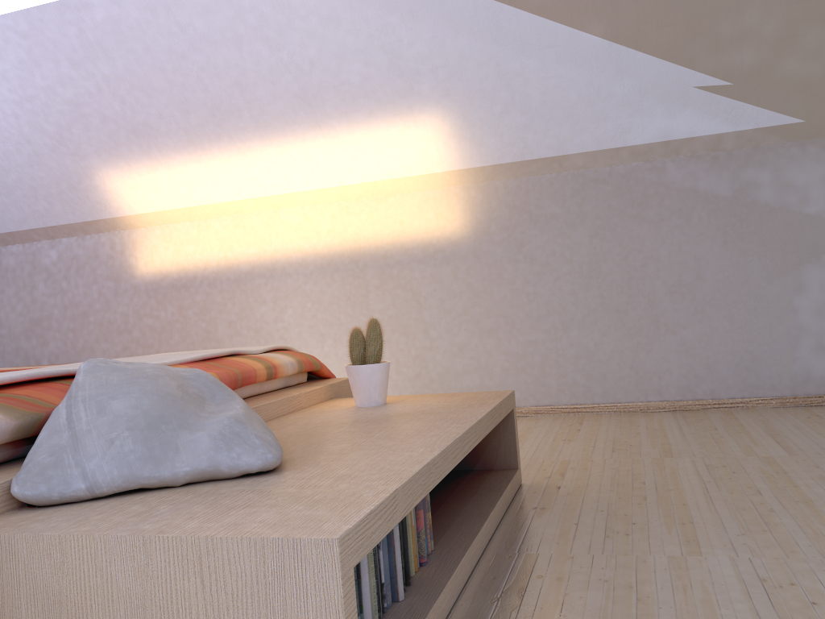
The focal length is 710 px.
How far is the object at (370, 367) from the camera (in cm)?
225.5
